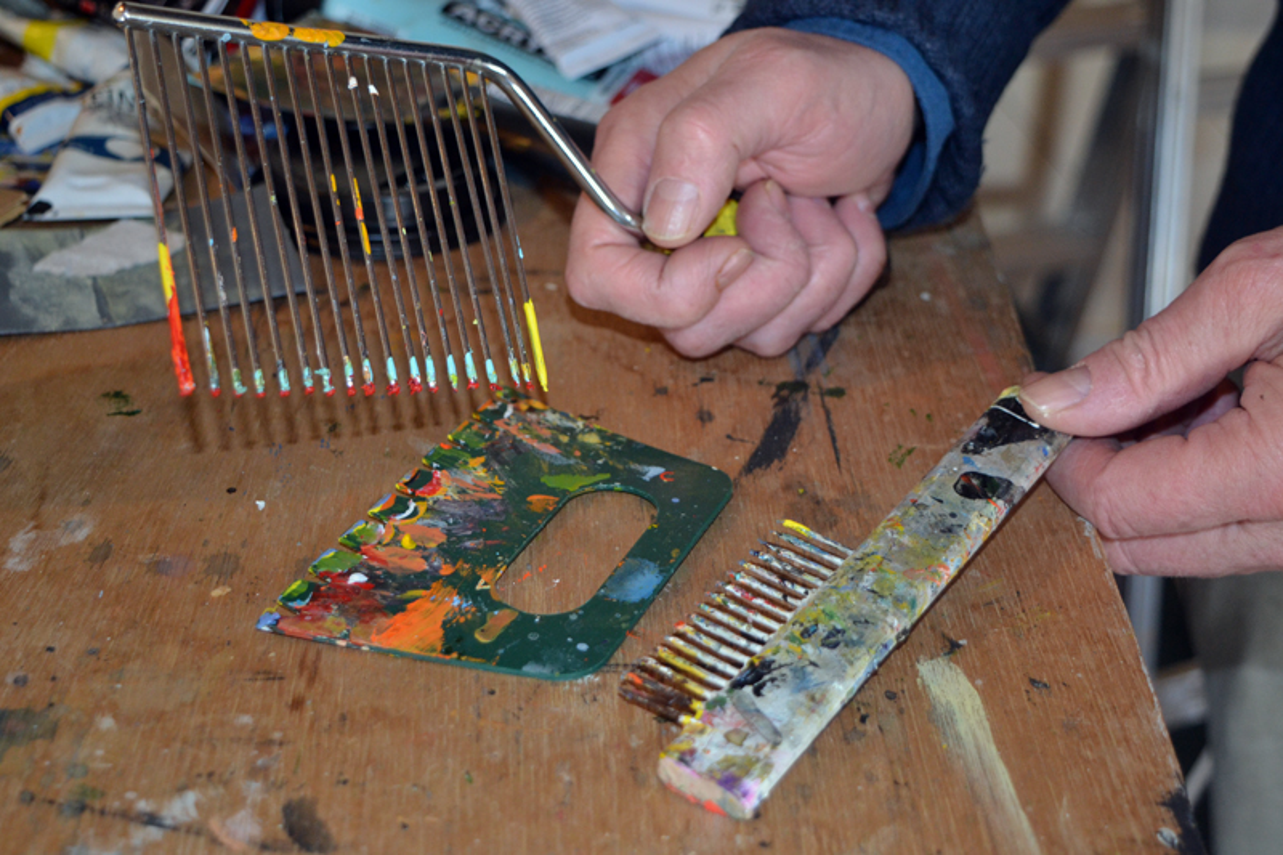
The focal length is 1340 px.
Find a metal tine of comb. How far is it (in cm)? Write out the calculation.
Location: (182, 201)
Endpoints: (149, 34), (217, 393)
Span in the image = sqrt((217 - 149)^2 + (393 - 34)^2) = 365 px
True span: about 12.2 cm
Depth = focal length * true span / span in the image = 1340 * 12.2 / 365 = 44.8 cm
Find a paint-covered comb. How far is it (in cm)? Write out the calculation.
Location: (825, 619)
Endpoints: (661, 767), (1036, 424)
Span in the image = sqrt((1036 - 661)^2 + (767 - 424)^2) = 508 px
True span: about 15.6 cm
Depth = focal length * true span / span in the image = 1340 * 15.6 / 508 = 41.1 cm
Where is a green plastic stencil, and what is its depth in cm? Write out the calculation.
Location: (486, 531)
Endpoints: (259, 628), (724, 474)
Span in the image = sqrt((724 - 259)^2 + (628 - 474)^2) = 490 px
True span: about 16.5 cm
Depth = focal length * true span / span in the image = 1340 * 16.5 / 490 = 45.1 cm
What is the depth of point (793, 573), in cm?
43.4
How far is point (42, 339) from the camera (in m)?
0.546
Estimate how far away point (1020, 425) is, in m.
0.460
